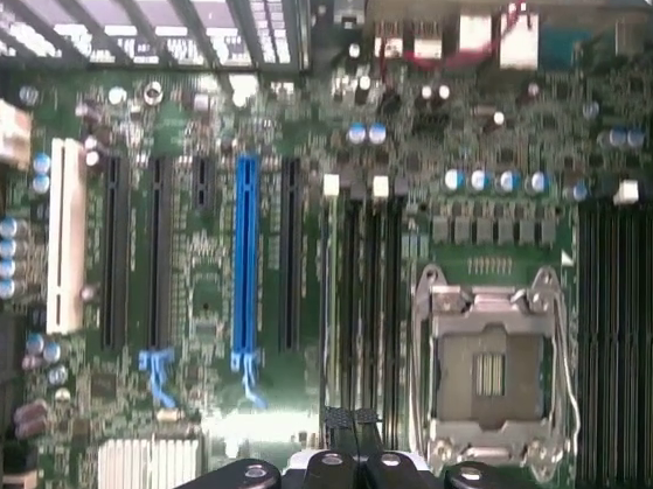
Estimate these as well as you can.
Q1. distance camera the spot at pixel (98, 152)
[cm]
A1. 21.0 cm.

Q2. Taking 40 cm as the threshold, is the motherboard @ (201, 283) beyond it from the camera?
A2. No.

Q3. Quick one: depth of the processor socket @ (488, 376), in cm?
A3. 21.6 cm.

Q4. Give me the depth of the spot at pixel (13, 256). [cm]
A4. 20.8 cm.

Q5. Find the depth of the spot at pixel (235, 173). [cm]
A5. 21.9 cm.

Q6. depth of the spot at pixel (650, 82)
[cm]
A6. 22.7 cm.

